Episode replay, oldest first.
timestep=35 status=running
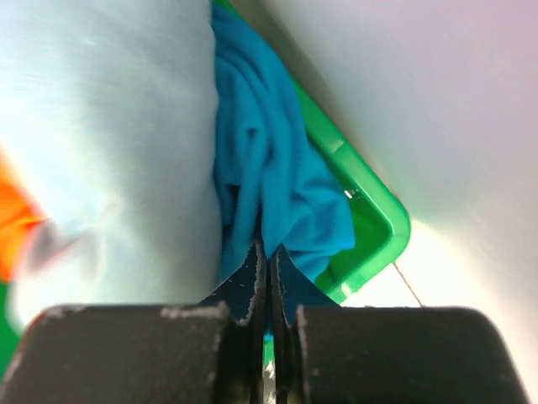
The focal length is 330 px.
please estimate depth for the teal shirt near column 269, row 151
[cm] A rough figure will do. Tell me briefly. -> 14 centimeters from the camera.
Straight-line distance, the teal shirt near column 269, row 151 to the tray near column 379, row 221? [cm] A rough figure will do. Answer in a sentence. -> They're about 7 centimeters apart.
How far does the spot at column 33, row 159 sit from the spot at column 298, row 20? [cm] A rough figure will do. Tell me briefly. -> Approximately 12 centimeters.
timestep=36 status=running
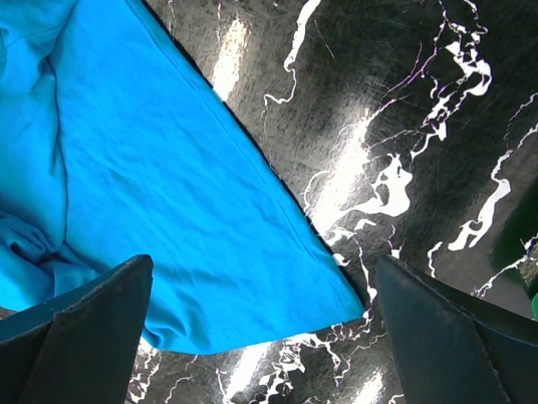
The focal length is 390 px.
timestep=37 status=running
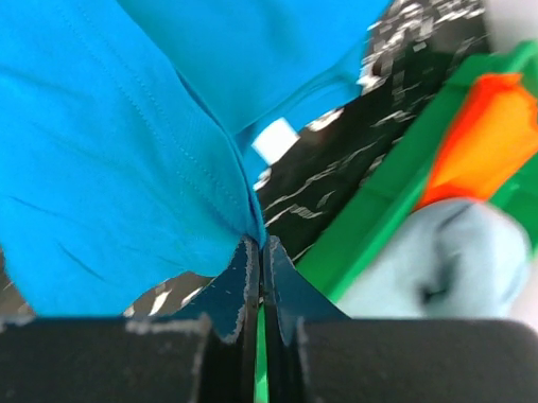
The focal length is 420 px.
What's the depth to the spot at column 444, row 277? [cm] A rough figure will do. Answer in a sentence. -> It's 30 centimeters away.
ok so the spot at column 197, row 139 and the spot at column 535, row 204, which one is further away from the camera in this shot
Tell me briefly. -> Farther: the spot at column 535, row 204
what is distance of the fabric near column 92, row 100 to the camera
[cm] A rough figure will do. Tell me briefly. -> 20 centimeters, roughly.
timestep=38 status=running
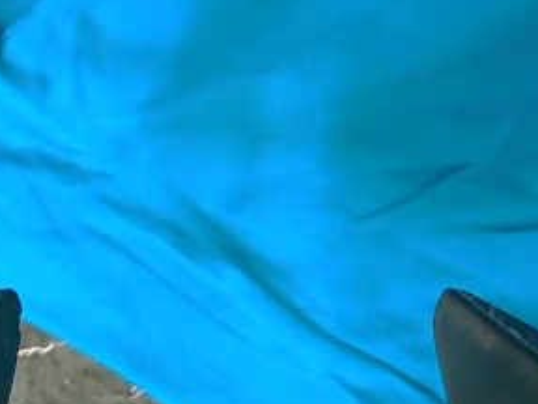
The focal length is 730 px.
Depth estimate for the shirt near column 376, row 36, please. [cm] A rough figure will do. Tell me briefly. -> About 18 centimeters from the camera.
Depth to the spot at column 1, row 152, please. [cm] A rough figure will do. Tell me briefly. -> Roughly 23 centimeters.
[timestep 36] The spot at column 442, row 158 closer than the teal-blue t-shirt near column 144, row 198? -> Yes.
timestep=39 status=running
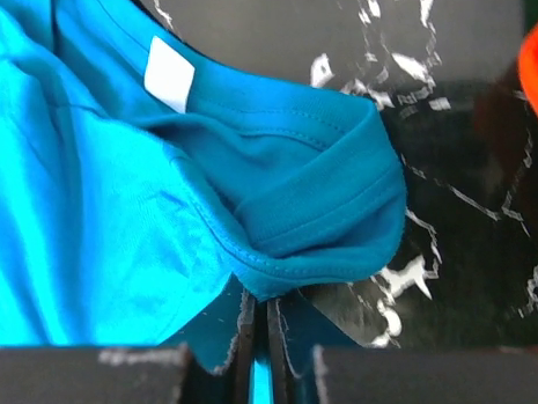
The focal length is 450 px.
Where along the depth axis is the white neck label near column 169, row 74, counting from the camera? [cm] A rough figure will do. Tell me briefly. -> About 19 centimeters.
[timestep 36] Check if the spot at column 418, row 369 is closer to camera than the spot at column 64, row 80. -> Yes.
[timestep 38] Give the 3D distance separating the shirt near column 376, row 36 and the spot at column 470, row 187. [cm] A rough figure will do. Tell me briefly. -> Around 4 centimeters.
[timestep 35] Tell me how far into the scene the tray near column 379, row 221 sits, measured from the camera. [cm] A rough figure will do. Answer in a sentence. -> It's roughly 17 centimeters from the lens.
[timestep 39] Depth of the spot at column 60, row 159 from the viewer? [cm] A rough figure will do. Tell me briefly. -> Roughly 19 centimeters.
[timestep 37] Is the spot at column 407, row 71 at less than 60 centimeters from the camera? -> Yes.
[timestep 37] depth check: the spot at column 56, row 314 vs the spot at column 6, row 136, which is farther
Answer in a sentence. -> The spot at column 56, row 314, it's more distant.
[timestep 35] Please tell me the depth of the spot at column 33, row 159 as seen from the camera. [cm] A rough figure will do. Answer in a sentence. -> I'd estimate 12 centimeters.
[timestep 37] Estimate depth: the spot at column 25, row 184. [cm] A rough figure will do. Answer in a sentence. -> The depth is 21 centimeters.
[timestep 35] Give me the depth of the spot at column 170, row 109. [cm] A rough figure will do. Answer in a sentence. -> The spot at column 170, row 109 sits about 12 centimeters away.
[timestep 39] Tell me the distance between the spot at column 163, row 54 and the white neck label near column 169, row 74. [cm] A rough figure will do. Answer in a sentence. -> I get 1 centimeter.
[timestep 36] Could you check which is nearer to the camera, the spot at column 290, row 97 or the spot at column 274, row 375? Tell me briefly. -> Going with the spot at column 290, row 97.
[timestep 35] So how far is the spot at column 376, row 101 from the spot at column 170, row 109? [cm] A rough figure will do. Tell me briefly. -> Estimated: 8 centimeters.
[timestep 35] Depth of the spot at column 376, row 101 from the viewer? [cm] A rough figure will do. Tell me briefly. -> Close to 12 centimeters.
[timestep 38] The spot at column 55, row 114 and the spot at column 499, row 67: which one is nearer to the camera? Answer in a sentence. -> That's the spot at column 499, row 67.
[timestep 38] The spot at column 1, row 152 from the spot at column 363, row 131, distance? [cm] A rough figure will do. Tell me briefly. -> Best guess: 12 centimeters.
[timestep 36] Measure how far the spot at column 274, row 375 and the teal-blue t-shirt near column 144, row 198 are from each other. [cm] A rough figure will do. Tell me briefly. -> Around 19 centimeters.
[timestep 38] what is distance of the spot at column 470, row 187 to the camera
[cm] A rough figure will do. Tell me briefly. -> Roughly 18 centimeters.
